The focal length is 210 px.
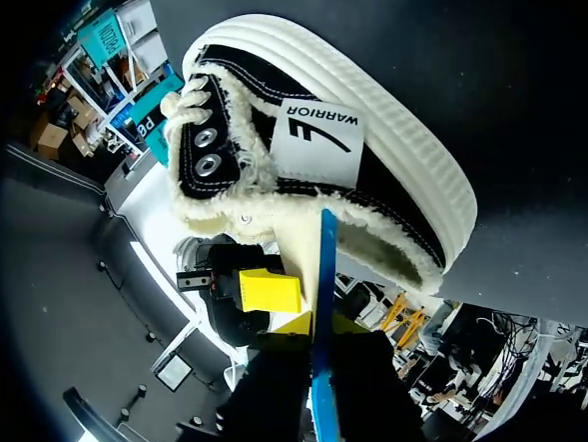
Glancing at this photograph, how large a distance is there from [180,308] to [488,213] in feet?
10.746

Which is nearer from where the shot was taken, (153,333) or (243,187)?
(243,187)

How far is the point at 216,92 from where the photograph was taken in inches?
3.73

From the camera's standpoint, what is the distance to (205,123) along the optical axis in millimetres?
91

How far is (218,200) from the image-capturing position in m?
0.074

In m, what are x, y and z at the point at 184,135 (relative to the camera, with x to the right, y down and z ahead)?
(-0.056, -0.043, 0.089)

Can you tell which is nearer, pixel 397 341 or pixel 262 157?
pixel 262 157

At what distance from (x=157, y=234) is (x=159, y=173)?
932 mm

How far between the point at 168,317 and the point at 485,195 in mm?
3399

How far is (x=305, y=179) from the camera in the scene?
7.8 cm

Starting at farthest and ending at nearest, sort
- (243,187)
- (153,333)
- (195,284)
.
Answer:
(153,333), (195,284), (243,187)

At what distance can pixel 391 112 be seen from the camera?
0.247 ft

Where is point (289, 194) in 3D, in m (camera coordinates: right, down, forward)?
(-0.002, -0.009, 0.074)

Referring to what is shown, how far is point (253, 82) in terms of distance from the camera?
87 mm

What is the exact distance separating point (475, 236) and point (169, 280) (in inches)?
133.44

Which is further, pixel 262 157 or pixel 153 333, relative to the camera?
pixel 153 333

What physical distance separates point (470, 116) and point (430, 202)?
44 mm

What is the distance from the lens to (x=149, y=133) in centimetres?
34.2

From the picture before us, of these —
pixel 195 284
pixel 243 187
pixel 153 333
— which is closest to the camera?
pixel 243 187

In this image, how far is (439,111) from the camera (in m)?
0.067

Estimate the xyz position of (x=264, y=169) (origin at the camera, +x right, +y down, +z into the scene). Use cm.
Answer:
(-1.1, -1.9, 7.7)

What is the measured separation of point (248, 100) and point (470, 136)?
0.104 meters

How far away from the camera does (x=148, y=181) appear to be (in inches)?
106.36
